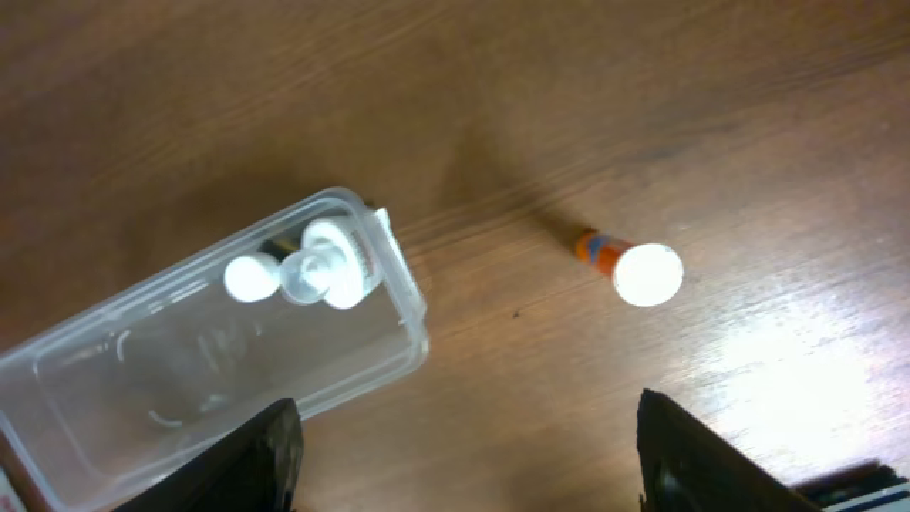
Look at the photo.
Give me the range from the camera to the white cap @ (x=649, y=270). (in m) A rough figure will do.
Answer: Maybe 0.25 metres.
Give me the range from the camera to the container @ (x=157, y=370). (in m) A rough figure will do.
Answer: Maybe 0.43 metres.
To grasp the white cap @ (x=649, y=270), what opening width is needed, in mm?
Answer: Something like 37 millimetres.
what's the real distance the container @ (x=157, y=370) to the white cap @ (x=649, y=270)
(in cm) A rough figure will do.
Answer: It comes to 44 centimetres.
